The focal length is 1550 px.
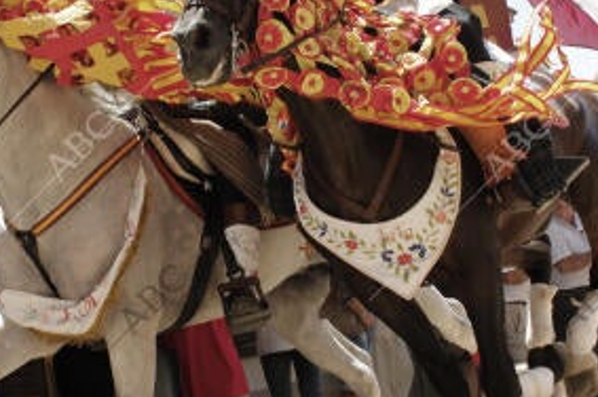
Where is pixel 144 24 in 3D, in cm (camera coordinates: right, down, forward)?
(-66, -75, 665)

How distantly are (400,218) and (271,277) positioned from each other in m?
1.20

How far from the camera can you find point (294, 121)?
20.0 feet

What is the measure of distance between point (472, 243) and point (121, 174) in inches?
59.4

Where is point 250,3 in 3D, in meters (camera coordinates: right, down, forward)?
(-0.18, -0.73, 5.74)

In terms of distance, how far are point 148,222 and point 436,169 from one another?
1263mm

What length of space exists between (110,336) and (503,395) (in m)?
1.66

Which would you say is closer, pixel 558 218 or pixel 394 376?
pixel 558 218

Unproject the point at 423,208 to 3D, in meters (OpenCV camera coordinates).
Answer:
(0.49, 0.04, 6.11)

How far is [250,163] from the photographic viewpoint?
22.6 ft

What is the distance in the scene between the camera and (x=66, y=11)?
262 inches

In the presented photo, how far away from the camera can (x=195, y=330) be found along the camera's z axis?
382 inches

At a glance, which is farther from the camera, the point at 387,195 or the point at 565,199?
the point at 565,199

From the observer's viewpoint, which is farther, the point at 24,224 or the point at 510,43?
the point at 510,43

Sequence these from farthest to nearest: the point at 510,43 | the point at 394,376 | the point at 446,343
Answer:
the point at 510,43, the point at 394,376, the point at 446,343

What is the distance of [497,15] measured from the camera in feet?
44.8

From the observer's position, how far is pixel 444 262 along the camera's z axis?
21.0 feet

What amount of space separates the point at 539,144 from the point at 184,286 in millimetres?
1644

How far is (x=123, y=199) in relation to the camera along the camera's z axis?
6.51 m

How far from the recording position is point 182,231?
6.73m

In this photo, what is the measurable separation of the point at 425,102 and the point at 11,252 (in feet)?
6.00

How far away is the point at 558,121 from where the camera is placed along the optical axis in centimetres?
703

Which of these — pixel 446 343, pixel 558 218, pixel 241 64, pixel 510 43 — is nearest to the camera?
pixel 241 64
